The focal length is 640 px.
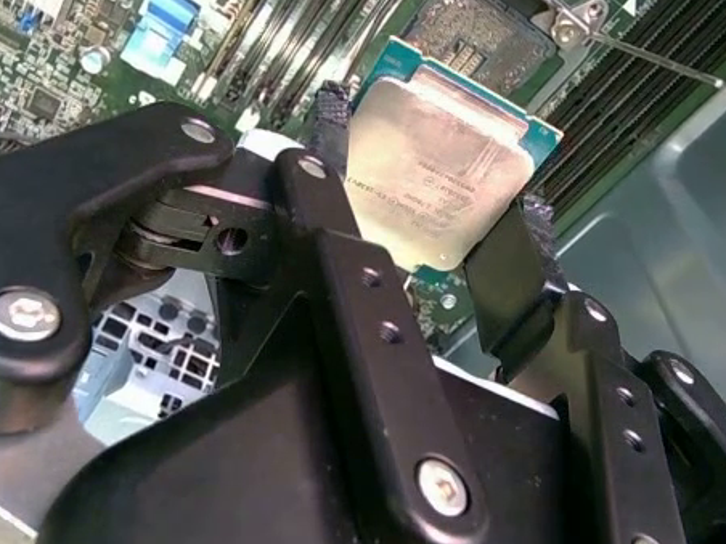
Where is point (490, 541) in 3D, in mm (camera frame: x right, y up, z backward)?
(14, -29, -70)

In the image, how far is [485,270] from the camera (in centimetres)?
14.9

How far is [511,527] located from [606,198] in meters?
0.233

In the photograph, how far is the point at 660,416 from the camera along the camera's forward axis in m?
0.108

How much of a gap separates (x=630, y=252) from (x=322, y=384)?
0.209m

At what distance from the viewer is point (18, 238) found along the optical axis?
69 millimetres

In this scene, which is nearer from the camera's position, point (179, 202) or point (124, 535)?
point (124, 535)

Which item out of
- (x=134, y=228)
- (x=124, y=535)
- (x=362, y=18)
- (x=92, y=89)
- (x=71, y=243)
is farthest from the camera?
(x=92, y=89)

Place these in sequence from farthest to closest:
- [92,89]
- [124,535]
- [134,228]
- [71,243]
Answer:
[92,89]
[134,228]
[71,243]
[124,535]

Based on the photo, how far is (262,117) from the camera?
0.253 metres

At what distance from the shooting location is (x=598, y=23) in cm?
23.0

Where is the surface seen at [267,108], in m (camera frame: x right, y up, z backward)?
(-0.039, 0.066, -0.254)

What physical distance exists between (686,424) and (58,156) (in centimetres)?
10.3

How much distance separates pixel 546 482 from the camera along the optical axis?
0.082m

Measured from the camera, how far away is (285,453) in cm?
6.7

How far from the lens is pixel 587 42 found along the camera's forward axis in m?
0.233

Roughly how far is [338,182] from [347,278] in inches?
1.28

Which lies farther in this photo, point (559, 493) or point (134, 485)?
point (559, 493)

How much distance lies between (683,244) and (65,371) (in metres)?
0.223

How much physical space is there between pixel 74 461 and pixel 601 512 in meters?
0.056

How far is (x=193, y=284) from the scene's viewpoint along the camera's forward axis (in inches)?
13.62

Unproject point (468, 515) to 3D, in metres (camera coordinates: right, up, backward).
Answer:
(0.010, -0.023, -0.062)

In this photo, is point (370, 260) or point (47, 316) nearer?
point (47, 316)
